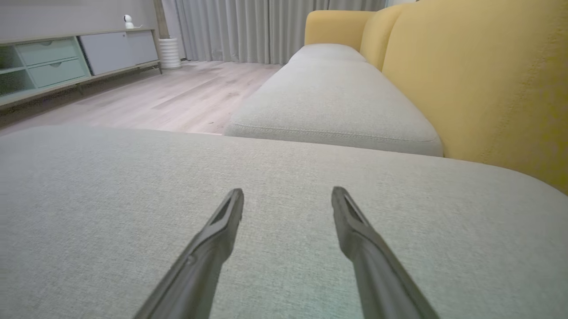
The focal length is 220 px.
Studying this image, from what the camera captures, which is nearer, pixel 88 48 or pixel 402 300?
pixel 402 300

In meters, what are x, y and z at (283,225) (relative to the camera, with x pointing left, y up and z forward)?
(0.001, -0.046, 0.210)

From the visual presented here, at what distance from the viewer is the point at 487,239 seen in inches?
8.12

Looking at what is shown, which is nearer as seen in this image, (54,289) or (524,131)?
(54,289)

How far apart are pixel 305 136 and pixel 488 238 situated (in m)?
0.40

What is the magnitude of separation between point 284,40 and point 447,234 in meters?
3.67

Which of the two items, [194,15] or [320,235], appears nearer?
[320,235]

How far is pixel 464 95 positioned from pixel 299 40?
3253 mm

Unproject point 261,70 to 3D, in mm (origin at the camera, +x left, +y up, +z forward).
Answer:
(310, 1469, 2973)

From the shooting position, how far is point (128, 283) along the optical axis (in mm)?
163

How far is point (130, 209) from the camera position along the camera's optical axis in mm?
224

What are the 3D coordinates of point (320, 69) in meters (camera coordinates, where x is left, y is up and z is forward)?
(-0.166, 0.499, 1.001)

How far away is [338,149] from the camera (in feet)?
1.20

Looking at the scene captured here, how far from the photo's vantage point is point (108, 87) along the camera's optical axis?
215.5cm

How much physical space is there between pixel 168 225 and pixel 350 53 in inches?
71.74

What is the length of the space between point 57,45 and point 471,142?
2572mm

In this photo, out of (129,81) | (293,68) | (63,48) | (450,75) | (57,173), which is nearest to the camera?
(57,173)

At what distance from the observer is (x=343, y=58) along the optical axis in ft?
4.53

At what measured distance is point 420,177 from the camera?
0.962ft

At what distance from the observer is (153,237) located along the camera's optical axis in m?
0.20

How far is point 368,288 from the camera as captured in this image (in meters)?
0.07

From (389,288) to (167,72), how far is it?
3396 mm

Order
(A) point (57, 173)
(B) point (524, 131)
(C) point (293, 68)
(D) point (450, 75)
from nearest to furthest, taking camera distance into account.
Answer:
(A) point (57, 173) → (B) point (524, 131) → (D) point (450, 75) → (C) point (293, 68)
